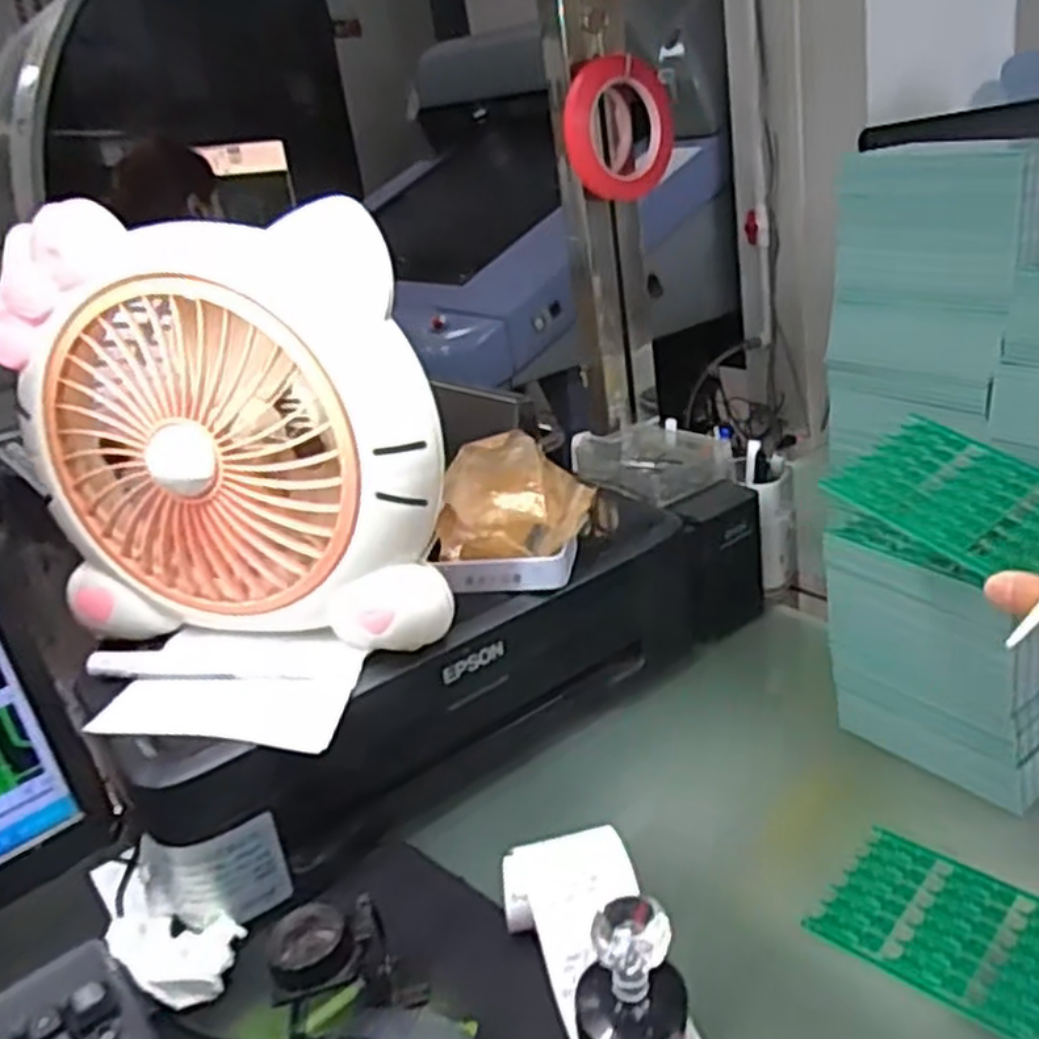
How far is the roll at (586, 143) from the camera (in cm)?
78.8
